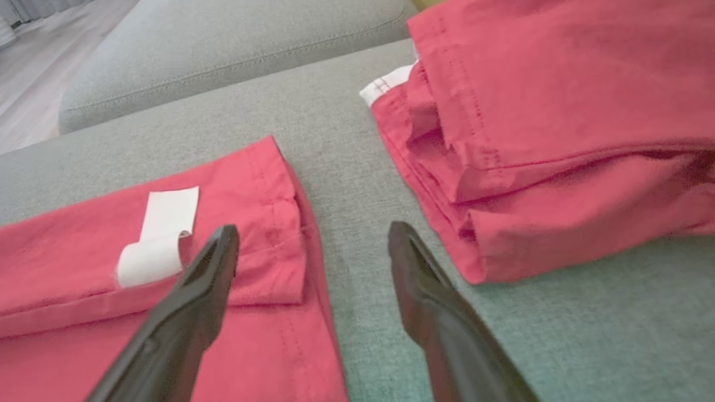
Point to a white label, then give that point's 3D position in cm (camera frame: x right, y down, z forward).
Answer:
[161,236], at (-8.3, 1.5, 14.8)

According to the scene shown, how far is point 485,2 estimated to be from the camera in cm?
20.2

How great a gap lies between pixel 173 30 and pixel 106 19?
243.9 centimetres

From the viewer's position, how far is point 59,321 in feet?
0.464

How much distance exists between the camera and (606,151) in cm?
14.2

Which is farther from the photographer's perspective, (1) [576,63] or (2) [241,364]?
(1) [576,63]

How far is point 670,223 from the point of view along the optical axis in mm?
137

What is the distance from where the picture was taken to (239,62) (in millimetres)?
463

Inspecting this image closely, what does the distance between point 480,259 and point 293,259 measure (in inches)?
2.87

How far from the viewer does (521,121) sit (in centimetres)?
16.2

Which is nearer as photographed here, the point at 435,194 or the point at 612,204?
the point at 612,204

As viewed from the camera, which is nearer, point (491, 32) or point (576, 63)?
point (576, 63)

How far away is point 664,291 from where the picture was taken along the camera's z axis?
0.459 feet

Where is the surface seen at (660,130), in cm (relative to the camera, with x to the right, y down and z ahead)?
(10.5, -2.4, 13.9)

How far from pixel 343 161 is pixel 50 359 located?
16.5 cm

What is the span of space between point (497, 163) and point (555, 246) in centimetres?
3.9

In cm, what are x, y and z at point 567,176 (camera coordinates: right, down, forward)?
(7.8, -0.9, 15.0)

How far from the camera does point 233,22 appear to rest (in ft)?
1.626
